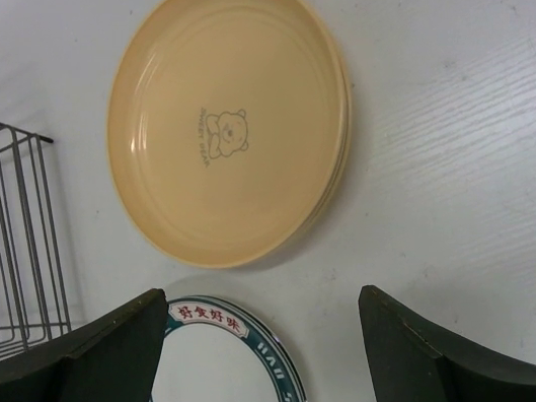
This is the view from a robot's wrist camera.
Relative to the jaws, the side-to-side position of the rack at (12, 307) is thirty centimetres to the left.
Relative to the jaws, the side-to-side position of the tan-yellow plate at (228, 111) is three centimetres to the left.
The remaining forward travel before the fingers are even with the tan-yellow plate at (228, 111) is nineteen centimetres.
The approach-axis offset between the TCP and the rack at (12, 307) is sixteen centimetres.
